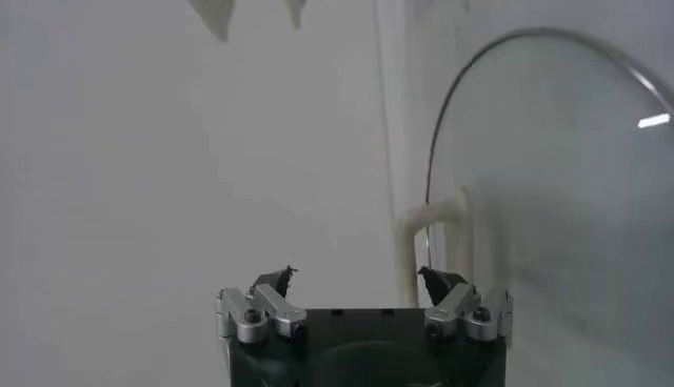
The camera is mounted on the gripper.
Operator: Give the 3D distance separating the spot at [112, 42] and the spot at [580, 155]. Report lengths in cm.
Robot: approximately 55.9 centimetres
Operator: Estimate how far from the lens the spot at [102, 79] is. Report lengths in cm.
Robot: approximately 47.4 centimetres
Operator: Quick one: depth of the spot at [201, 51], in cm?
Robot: approximately 46.9 centimetres
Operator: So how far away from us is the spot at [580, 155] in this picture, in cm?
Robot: approximately 16.4 centimetres
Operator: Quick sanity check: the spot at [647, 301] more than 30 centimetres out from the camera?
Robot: no
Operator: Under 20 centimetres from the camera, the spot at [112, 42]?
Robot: no
